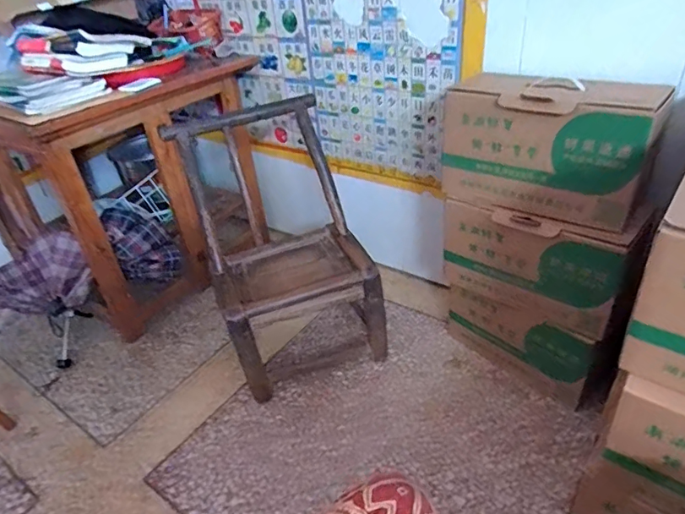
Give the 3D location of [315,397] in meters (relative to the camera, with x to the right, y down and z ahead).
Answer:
(-0.069, 0.357, 1.210)

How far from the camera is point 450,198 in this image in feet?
3.608

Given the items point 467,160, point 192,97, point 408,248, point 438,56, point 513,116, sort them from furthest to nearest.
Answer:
1. point 408,248
2. point 192,97
3. point 438,56
4. point 467,160
5. point 513,116

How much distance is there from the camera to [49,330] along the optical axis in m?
1.442

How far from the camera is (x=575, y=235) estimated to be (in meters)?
0.930

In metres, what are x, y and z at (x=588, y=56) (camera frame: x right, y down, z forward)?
(0.534, -0.436, 1.034)

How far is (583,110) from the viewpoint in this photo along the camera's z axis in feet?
2.683

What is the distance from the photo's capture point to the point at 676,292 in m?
0.511

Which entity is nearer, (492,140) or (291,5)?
(492,140)

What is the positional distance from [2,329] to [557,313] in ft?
5.207

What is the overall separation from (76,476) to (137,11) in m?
1.316

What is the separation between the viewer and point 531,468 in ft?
3.316

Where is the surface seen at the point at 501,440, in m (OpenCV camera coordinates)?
(0.357, 0.411, 1.071)

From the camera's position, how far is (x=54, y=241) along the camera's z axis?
127.7 cm

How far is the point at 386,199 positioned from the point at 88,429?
106.1 cm

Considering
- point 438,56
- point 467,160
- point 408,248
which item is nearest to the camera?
point 467,160

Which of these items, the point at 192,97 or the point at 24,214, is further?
the point at 24,214

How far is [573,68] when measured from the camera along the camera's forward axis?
1.054 meters

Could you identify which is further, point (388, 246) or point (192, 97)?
point (388, 246)

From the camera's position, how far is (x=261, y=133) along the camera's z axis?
5.262ft

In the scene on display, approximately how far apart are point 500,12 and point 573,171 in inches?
15.75

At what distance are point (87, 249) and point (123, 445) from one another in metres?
0.530

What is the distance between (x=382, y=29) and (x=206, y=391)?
3.420ft
